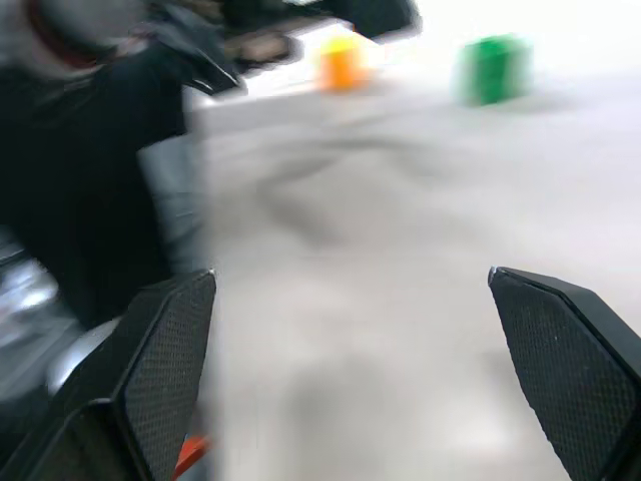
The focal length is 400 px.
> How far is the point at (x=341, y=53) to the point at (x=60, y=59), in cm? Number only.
22.1
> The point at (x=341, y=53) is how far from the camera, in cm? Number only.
35.1
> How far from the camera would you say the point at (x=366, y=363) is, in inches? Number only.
5.9
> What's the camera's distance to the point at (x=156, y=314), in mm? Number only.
70
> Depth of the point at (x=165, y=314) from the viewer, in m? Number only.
0.071
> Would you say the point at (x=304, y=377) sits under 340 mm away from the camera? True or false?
true
